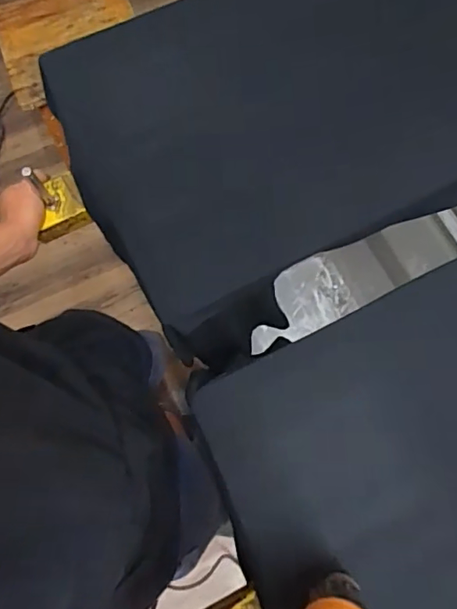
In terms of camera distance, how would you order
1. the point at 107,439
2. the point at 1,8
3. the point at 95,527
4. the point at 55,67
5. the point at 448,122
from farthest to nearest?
the point at 1,8 → the point at 55,67 → the point at 448,122 → the point at 107,439 → the point at 95,527

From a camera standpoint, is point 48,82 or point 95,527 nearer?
point 95,527

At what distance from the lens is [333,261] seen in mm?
1214

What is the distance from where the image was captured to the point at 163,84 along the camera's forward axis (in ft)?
1.947

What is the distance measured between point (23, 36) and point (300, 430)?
1012mm

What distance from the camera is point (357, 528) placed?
0.507 meters

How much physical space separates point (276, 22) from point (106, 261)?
94.4 centimetres

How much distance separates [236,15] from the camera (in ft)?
1.970

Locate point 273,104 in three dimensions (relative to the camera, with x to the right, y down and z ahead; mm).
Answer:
(52, -235, 555)

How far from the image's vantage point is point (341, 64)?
0.548 metres

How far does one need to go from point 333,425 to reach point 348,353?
0.072 meters

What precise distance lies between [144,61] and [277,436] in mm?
477

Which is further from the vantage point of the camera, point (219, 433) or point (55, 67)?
point (55, 67)

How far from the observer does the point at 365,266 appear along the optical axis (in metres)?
1.218

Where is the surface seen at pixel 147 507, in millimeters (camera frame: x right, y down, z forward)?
(-76, 183, 495)

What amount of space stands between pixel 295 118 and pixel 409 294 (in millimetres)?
233

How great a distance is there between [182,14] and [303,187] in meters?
0.305

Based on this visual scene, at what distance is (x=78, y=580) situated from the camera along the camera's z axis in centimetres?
37.2

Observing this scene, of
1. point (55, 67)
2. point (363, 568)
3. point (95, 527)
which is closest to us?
point (95, 527)

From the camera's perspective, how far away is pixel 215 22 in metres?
0.608

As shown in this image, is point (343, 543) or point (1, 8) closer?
point (343, 543)

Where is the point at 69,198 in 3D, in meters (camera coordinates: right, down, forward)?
(-0.191, -0.128, 0.577)

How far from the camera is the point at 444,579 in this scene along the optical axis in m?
0.495
